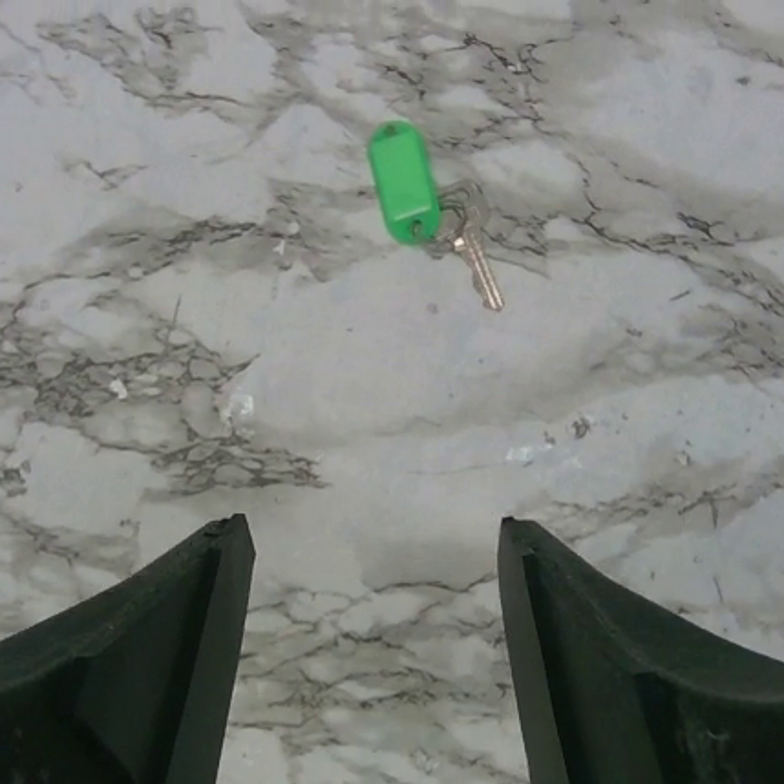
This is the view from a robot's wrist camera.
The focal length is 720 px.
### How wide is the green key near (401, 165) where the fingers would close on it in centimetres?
2.2

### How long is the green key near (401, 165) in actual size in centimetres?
4.9

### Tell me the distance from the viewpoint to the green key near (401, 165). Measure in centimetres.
28.1

